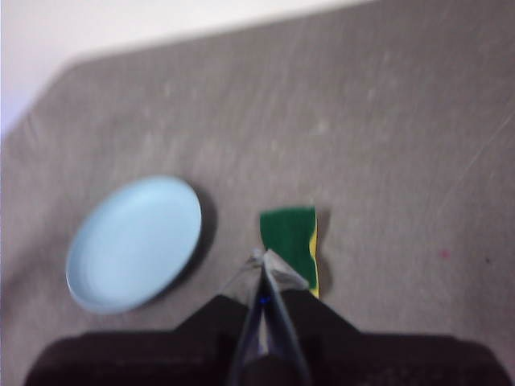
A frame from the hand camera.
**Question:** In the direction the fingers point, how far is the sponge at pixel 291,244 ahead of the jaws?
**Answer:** 23.3 centimetres.

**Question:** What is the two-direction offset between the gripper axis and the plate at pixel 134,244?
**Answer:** Left by 17.9 centimetres, down by 17.8 centimetres.

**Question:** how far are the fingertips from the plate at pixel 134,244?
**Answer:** 41.6 centimetres.

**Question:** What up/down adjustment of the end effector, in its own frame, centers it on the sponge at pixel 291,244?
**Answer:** Down by 12.4 centimetres.

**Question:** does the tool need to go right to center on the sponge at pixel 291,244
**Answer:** Yes.

